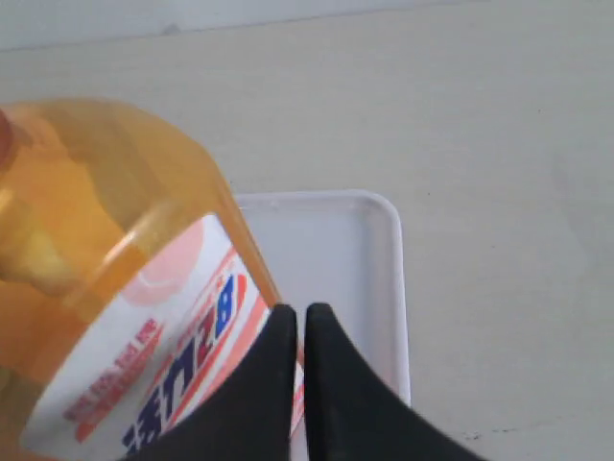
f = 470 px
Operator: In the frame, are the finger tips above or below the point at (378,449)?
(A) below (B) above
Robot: B
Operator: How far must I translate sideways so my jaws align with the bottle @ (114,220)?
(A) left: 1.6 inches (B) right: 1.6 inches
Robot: A
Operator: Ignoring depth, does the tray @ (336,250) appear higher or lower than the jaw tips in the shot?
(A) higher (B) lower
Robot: A
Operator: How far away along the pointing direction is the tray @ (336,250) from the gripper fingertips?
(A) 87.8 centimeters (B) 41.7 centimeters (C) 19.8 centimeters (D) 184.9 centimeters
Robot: C
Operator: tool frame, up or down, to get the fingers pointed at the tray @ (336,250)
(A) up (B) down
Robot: B
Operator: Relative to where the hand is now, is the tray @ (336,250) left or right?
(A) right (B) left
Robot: A
